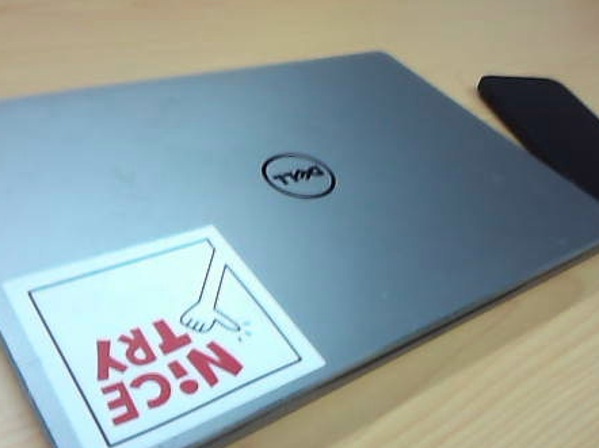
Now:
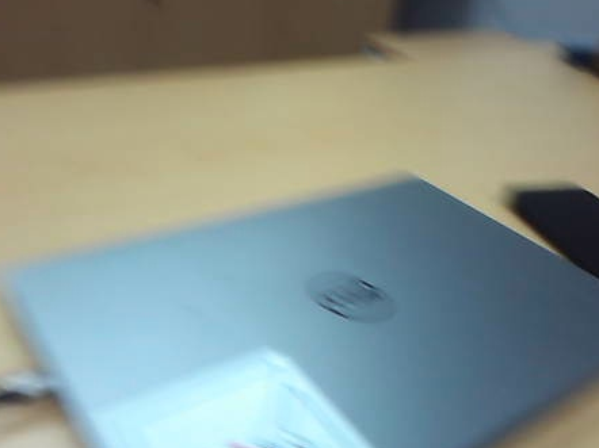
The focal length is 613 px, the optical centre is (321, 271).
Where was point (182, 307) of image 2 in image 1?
[109, 172]
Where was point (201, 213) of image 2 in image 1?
[142, 72]
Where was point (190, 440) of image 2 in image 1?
[106, 313]
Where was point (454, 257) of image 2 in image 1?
[414, 143]
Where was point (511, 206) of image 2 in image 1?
[480, 93]
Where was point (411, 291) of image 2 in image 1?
[364, 175]
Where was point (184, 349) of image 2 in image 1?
[108, 217]
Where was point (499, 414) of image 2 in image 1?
[440, 307]
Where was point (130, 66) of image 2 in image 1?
out of view
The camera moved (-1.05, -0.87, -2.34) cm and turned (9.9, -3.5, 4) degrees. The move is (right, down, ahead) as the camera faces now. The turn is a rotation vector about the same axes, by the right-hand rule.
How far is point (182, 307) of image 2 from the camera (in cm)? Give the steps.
Same point in image 1: (109, 172)
Lens distortion: small
Without the rotation = (109, 172) rotated by (-9.9, 3.5, -4) degrees = (150, 293)
Shift in x = 150 - 182 = -32 px
Pixels from centre = 150 - 321 = -171 px
Depth = (focal length * move right - pixels from centre * move ahead) / shift = (613 * (-1.05) - (-171) * (-2.34)) / (-32) = (-643.65 - 400.14) / (-32) = -1043.79 / (-32) = 32.6 cm
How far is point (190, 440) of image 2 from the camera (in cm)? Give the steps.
Same point in image 1: (106, 313)
Lens distortion: small
Without the rotation = (106, 313) rotated by (-9.9, 3.5, -4) degrees = (149, 434)
Shift in x = 149 - 190 = -41 px
Pixels from centre = 149 - 321 = -172 px
Depth = (focal length * move right - pixels from centre * move ahead) / shift = (613 * (-1.05) - (-172) * (-2.34)) / (-41) = (-643.65 - 402.48) / (-41) = -1046.13 / (-41) = 25.5 cm
